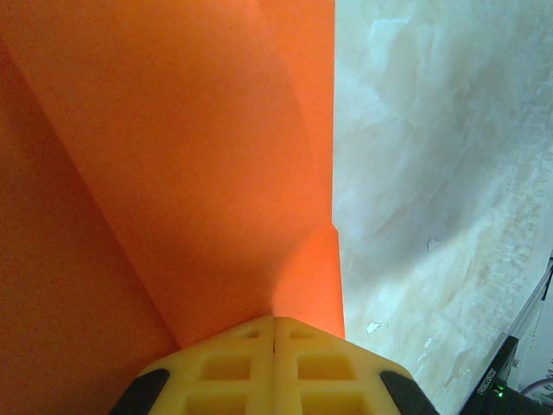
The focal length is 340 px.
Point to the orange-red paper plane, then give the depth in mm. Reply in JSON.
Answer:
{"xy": [199, 173], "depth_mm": 65}

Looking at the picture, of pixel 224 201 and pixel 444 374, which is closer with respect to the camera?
pixel 224 201

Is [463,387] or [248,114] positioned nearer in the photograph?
[248,114]

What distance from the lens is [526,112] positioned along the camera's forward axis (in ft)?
0.708

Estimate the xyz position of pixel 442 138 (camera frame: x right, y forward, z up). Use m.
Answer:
(0.071, 0.140, 0.030)

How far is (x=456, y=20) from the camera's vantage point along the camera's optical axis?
0.122 metres

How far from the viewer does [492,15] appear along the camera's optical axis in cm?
14.2

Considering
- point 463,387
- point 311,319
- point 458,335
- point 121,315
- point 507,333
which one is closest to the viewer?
point 121,315

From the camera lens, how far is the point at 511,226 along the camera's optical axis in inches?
10.61

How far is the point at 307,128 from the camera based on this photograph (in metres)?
0.082

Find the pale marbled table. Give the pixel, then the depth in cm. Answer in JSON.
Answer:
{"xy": [432, 156], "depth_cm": 13.7}

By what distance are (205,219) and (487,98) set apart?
6.34 inches

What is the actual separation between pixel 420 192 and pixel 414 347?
0.095m

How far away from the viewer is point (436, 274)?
0.177 metres

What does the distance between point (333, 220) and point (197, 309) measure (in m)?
0.049

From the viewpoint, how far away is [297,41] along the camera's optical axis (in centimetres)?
7.4

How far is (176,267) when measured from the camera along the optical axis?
0.067 m

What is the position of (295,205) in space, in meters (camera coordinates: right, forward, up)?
(0.006, 0.086, 0.001)

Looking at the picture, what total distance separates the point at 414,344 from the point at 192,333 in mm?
150
